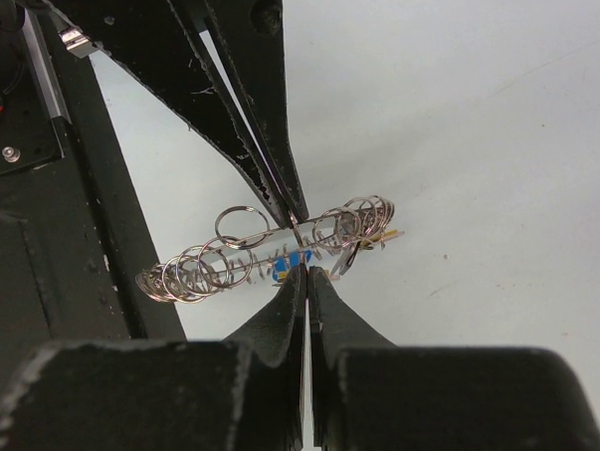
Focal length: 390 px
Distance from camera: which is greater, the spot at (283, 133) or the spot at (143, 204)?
The spot at (143, 204).
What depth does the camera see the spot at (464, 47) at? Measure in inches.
16.5 inches.
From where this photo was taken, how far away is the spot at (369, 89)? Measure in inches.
15.8 inches.
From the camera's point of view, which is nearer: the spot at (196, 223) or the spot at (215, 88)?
The spot at (215, 88).
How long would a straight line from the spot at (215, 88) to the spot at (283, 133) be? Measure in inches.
1.0 inches.
